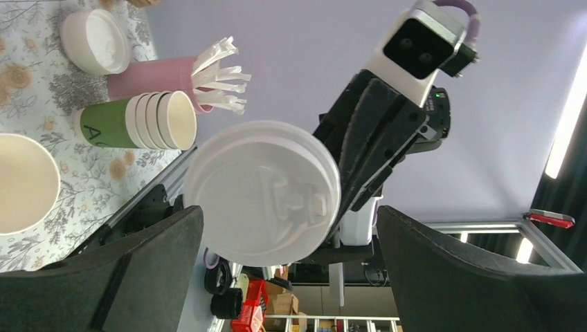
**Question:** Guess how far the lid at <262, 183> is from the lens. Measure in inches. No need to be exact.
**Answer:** 6 inches

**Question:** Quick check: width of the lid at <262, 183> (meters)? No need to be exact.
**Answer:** 0.09 meters

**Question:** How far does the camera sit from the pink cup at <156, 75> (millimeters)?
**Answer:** 508 millimeters

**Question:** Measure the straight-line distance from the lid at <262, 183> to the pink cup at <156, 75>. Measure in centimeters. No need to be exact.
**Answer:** 44 centimeters

